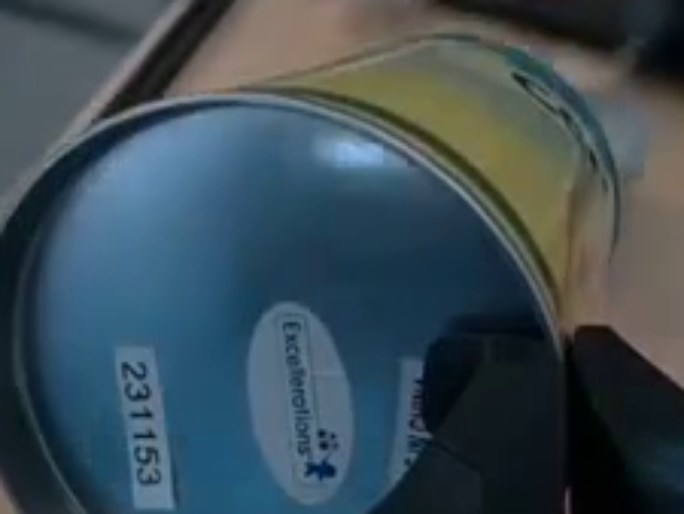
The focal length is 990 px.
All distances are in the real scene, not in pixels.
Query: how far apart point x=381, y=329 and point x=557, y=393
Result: approx 1.4 inches
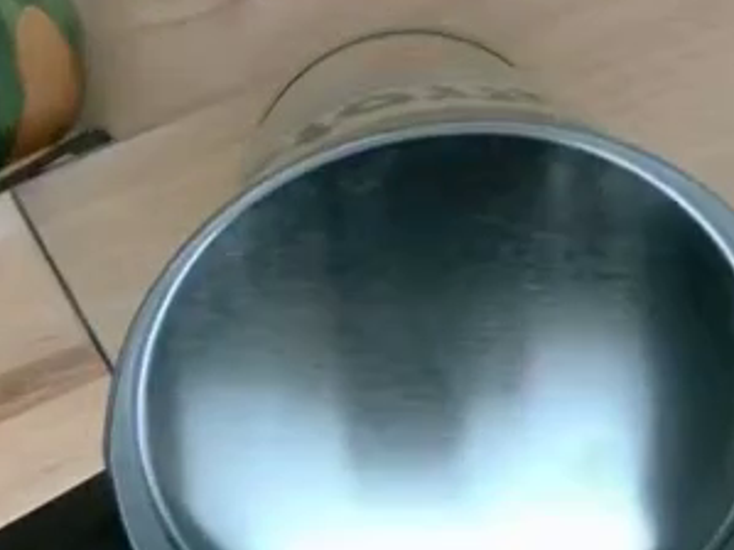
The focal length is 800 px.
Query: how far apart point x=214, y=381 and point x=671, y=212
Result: approx 1.8 inches
